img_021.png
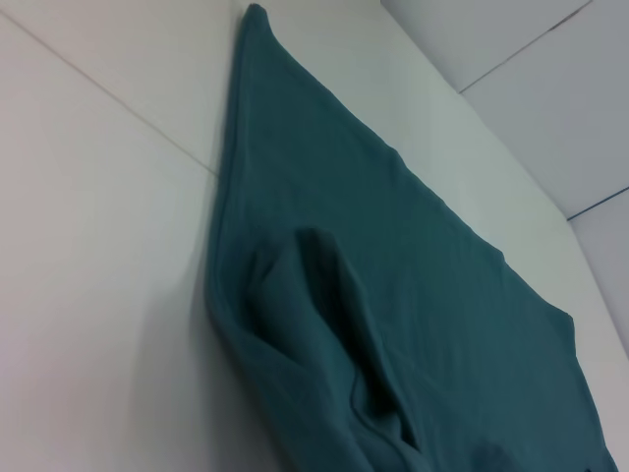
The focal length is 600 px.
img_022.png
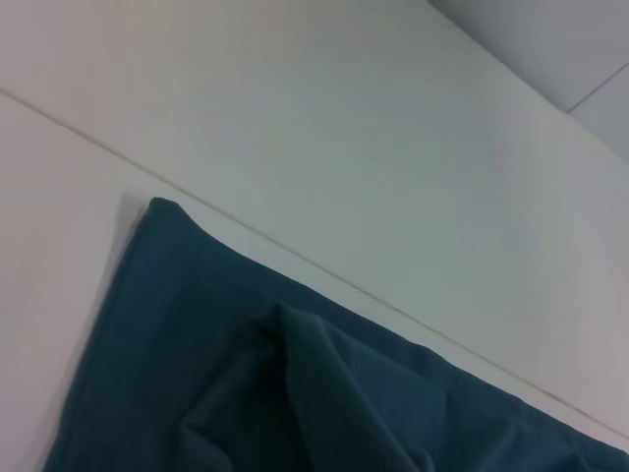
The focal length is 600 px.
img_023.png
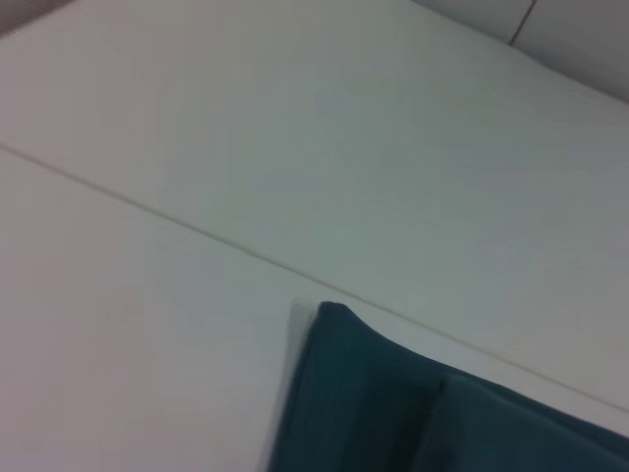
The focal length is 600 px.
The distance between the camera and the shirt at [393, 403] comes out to 0.265 m.
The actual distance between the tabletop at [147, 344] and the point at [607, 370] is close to 0.250 m.
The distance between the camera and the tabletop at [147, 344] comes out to 0.248 m.
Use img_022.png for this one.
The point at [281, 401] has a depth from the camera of 0.288 m.
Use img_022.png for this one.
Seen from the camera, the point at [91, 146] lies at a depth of 0.304 m.
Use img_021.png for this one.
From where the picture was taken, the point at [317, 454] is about 0.257 m away.
